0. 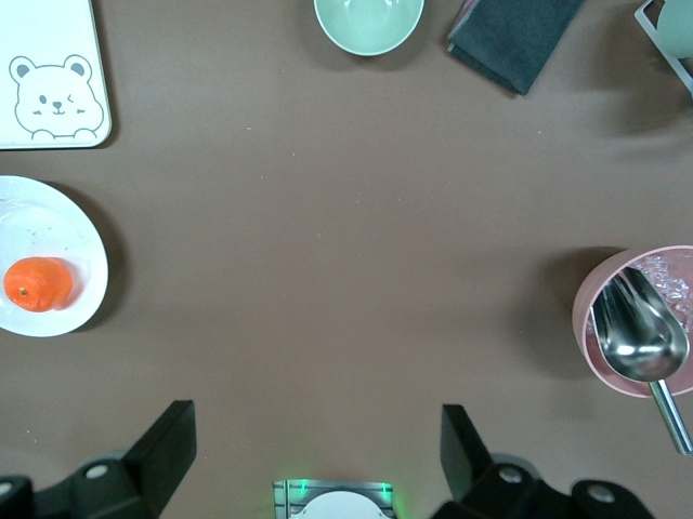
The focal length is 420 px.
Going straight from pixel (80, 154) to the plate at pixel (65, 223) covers 10 cm.
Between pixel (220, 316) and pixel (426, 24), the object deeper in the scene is pixel (220, 316).
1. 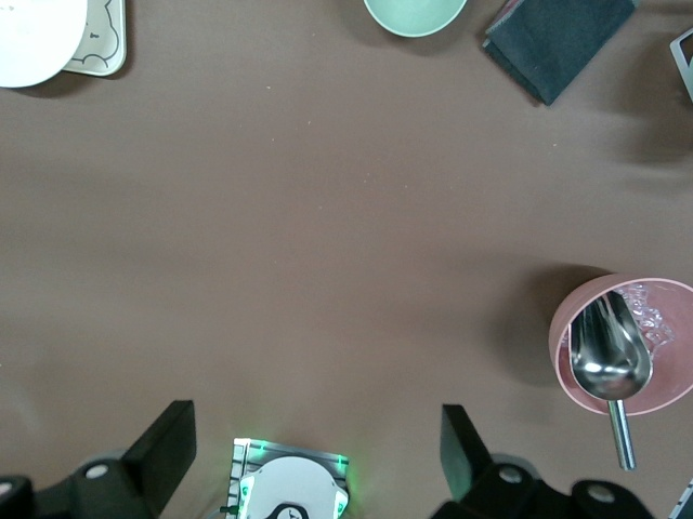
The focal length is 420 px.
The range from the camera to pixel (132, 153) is 56 cm.
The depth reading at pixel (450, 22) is 50 cm.
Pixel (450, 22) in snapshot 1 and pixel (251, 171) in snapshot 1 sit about 31 cm from each other.
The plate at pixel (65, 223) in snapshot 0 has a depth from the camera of 57 cm.
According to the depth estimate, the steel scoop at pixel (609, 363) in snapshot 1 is 56 cm from the camera.
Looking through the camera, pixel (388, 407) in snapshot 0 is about 65 cm away.
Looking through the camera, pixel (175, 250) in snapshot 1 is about 60 cm away.
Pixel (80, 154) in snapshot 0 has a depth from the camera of 56 cm.
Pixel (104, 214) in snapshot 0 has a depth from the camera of 58 cm.
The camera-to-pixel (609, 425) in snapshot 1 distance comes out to 67 cm.
